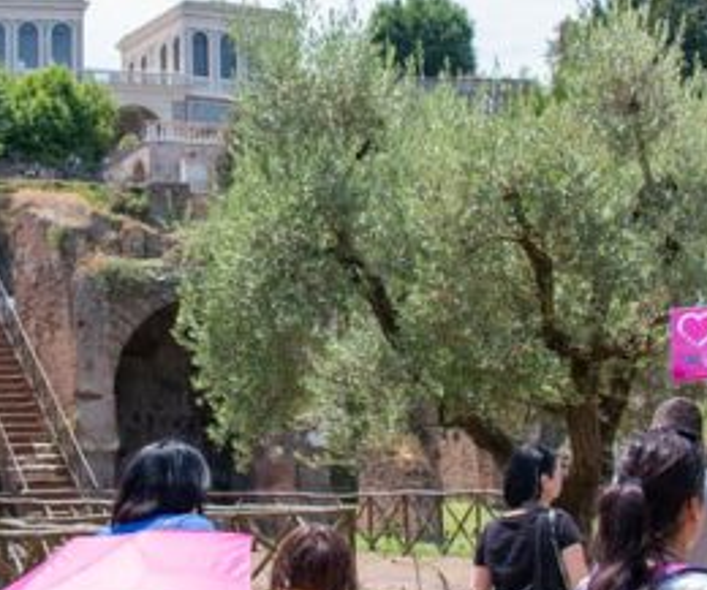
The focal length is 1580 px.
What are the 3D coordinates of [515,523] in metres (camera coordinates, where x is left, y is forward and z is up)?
(-0.66, 6.47, -0.93)

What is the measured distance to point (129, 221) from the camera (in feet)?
104

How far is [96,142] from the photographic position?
47.4m

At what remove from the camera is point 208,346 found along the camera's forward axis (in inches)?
565

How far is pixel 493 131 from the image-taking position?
12296 millimetres

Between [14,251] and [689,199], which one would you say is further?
[14,251]

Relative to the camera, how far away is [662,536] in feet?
11.6

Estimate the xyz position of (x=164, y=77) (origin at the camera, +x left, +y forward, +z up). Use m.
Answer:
(9.42, 78.46, 10.84)

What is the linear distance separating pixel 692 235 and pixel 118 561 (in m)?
9.74

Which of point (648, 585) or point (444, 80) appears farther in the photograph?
point (444, 80)

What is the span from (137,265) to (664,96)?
58.4ft

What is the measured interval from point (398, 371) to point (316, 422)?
196 centimetres

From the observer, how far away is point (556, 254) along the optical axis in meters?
12.2

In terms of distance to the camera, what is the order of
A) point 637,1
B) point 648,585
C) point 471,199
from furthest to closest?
point 637,1 > point 471,199 > point 648,585

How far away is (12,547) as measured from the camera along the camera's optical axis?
47.9 ft

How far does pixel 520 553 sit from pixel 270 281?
23.9 feet

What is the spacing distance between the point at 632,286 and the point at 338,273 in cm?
262

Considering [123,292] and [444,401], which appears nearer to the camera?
[444,401]

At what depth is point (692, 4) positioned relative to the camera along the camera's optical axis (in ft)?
182

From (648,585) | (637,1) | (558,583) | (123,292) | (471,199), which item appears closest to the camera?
(648,585)

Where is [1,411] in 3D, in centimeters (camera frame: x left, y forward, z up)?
(641, 2837, -213)

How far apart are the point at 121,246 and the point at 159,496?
26.5 meters

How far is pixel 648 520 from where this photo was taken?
3.54 metres
